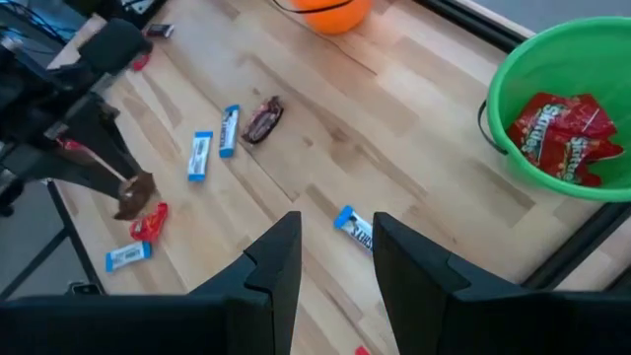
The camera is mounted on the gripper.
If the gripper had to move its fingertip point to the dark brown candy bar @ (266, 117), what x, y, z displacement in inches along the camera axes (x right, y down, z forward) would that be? (-3.5, -4.5, 16.7)
